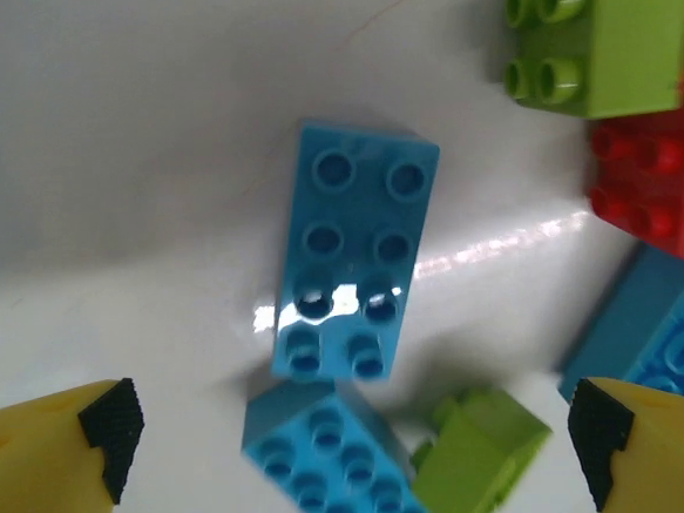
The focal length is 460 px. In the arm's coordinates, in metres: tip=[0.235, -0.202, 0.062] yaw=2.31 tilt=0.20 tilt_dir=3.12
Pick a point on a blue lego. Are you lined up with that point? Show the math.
Blue lego: at (353, 267)
Where the gripper would land: (338, 342)
Gap right in the picture ≈ 0.004 m
Gap up in the picture ≈ 0.021 m
Picture right, in the arm's axes = (cos(yaw), sin(yaw)) = (cos(2.31), sin(2.31)) = (-0.674, 0.739)
Picture up, in the arm's axes = (-sin(yaw), cos(yaw)) = (-0.739, -0.674)
Move = gap right · picture right + gap up · picture up = 0.004 · (-0.674, 0.739) + 0.021 · (-0.739, -0.674) = (-0.018, -0.011) m
New position = tip + move = (0.235, -0.202) + (-0.018, -0.011) = (0.217, -0.213) m
Distance to move = √((-0.018)² + (-0.011)²) = 0.021 m
Lined up (within 0.02 m)? 0.021 ≥ 0.02, so no
